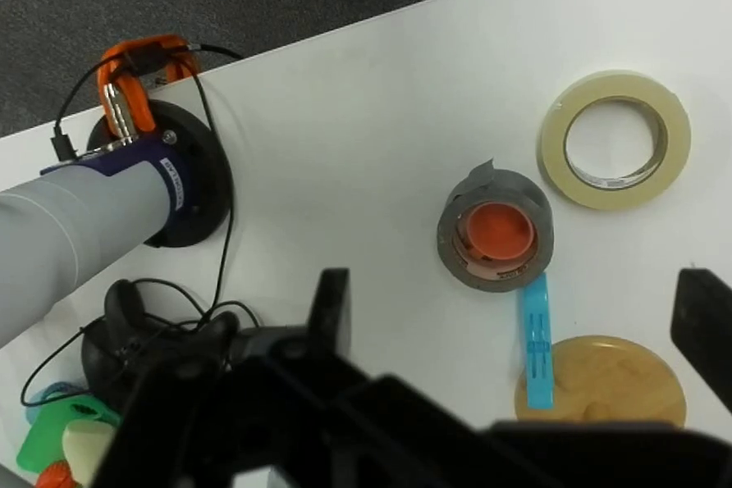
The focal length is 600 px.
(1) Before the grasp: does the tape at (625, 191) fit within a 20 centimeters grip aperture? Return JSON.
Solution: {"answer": true}
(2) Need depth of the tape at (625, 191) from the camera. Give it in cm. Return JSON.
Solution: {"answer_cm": 52.6}
